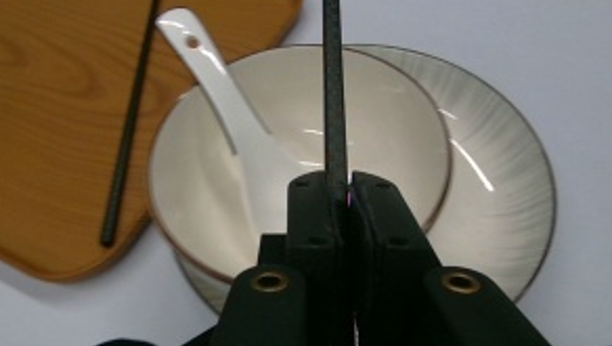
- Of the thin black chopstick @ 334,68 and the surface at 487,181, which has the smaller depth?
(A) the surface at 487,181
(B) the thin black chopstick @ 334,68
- (B)
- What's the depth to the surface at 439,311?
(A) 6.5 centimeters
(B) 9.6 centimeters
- (A)
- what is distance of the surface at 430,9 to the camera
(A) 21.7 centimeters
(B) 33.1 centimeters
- (B)
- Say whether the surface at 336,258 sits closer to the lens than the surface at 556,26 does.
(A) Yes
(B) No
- (A)
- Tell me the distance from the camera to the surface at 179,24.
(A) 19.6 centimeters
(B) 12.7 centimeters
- (A)
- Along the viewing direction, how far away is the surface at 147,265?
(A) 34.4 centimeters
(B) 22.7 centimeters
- (B)
